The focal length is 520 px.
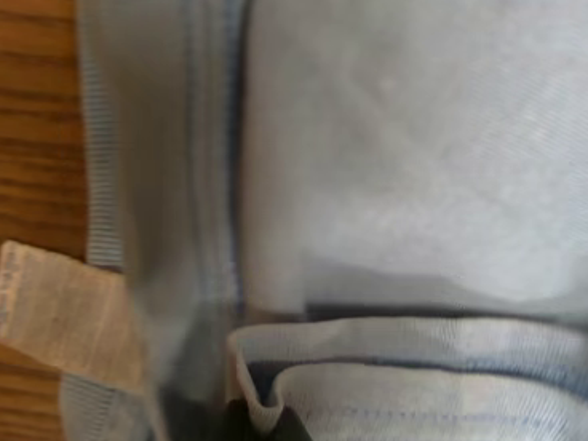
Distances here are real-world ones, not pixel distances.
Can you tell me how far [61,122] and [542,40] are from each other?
103 mm

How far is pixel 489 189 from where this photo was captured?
111mm

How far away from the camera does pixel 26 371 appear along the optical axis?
0.131m

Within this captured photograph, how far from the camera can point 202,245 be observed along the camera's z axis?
0.383 ft

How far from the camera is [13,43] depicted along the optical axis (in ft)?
0.376

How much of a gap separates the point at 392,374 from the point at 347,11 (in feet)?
0.266

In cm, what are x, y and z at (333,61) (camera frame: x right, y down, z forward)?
(0.8, -3.2, 10.6)

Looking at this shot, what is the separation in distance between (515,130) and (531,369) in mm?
59

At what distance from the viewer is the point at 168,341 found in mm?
117

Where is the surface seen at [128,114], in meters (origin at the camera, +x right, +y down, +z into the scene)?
(-0.036, -0.023, 0.111)

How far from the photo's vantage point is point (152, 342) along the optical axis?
0.117 metres

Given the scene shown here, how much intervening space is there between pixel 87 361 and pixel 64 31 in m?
0.078

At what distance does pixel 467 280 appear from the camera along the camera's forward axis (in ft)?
0.393

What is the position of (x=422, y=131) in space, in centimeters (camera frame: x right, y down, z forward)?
(2.6, -1.8, 10.8)

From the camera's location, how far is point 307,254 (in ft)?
0.381

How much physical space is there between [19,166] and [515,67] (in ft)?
0.362

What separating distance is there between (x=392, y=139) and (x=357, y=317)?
0.042 m

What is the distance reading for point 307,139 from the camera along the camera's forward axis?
0.361 feet
